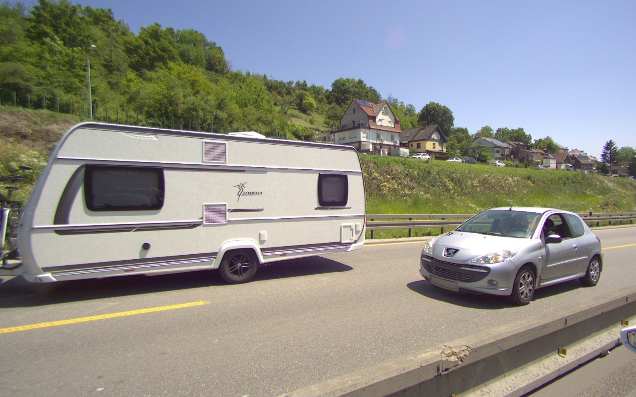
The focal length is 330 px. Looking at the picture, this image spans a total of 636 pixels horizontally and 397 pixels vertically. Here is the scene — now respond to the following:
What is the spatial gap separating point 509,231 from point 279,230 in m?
4.15

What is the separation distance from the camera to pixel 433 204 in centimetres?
2619

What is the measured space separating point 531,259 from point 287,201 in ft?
13.7

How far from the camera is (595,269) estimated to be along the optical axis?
6414mm

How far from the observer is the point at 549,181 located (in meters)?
57.6

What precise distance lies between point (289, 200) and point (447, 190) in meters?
30.8

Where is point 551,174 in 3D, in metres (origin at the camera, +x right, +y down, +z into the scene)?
(47.94, -5.33, 67.63)

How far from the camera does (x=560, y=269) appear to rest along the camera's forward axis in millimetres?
5522

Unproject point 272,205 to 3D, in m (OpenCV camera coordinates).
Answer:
(-0.90, 0.08, 6.03)

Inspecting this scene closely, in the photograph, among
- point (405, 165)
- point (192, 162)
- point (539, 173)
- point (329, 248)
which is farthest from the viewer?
point (539, 173)

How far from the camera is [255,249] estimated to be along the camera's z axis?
231 inches

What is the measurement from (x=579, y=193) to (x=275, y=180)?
68477 mm

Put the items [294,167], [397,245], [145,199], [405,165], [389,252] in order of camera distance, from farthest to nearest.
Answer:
[405,165] > [397,245] > [389,252] > [294,167] > [145,199]

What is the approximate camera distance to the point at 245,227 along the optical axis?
5737mm

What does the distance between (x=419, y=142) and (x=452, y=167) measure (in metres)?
36.6

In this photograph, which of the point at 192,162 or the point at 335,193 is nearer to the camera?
the point at 192,162

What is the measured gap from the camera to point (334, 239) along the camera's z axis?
6720 mm

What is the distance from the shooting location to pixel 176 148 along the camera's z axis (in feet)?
16.9

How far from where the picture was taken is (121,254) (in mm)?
4830

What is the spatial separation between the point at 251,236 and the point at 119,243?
2.01 m

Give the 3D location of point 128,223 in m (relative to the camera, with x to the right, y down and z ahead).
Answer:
(-2.84, 0.32, 4.81)

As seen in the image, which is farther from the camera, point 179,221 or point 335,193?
point 335,193

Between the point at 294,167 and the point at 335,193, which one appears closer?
the point at 294,167
